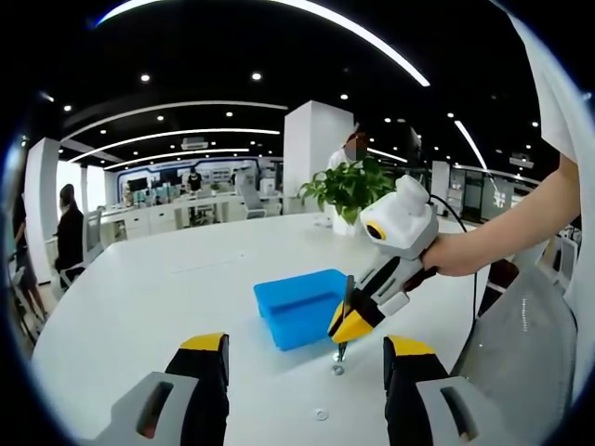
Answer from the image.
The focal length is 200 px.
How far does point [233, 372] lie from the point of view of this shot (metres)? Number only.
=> 0.200
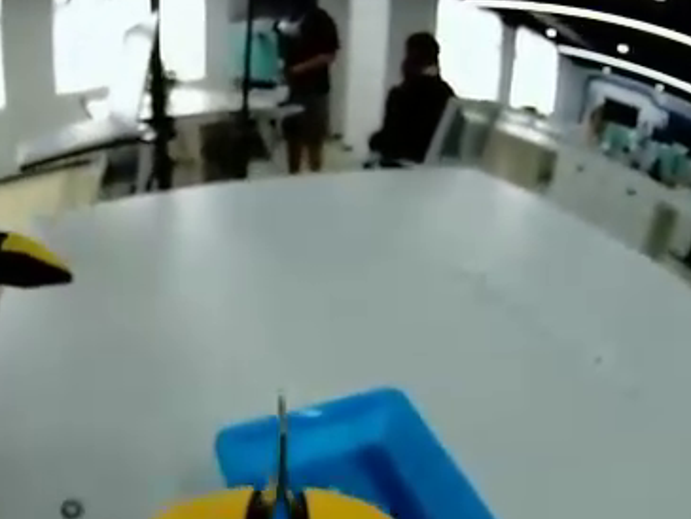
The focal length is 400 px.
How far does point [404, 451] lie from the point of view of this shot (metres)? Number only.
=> 0.239
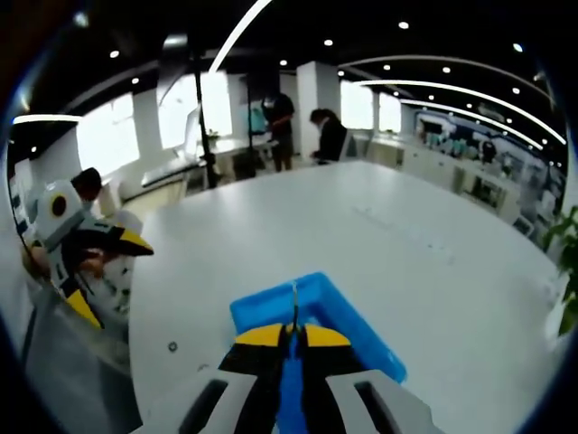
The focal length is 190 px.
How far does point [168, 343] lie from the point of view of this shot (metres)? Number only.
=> 0.192
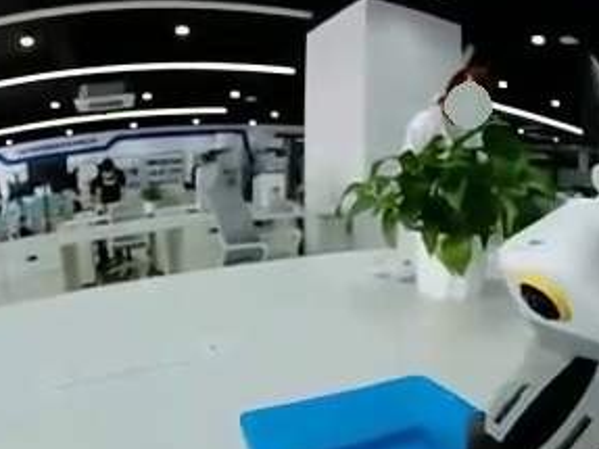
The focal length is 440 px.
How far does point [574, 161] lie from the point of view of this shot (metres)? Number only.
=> 4.402
